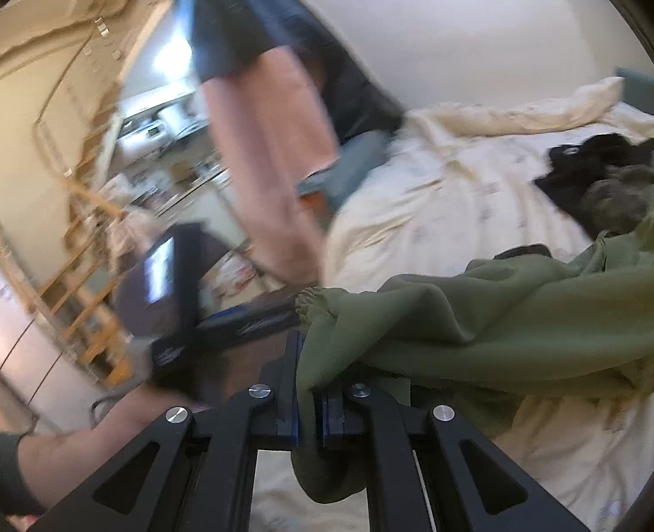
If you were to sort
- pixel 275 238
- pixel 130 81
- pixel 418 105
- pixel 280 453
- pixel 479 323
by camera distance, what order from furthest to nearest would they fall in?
pixel 130 81, pixel 418 105, pixel 275 238, pixel 280 453, pixel 479 323

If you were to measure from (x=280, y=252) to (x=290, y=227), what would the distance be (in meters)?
0.10

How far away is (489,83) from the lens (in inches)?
41.11

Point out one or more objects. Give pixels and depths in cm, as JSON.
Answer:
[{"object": "olive green pants", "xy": [496, 328], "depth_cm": 10.6}]

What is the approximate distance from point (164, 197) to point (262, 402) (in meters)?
2.64

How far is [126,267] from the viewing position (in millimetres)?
1160

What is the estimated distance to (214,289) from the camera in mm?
1961

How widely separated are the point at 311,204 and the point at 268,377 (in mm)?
540

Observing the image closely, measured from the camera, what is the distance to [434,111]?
38.63 inches

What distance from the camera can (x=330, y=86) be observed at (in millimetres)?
859

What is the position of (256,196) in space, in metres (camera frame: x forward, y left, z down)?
(0.821, 0.223, -0.223)

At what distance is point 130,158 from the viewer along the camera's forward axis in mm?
2006

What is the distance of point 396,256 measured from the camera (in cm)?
52.5

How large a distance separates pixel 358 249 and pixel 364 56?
1.37 meters

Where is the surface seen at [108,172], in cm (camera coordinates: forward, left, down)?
(180.7, 204.0, -90.3)

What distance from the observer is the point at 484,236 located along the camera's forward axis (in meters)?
0.45

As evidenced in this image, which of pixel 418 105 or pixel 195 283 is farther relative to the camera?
pixel 418 105

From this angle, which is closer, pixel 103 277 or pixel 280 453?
pixel 280 453
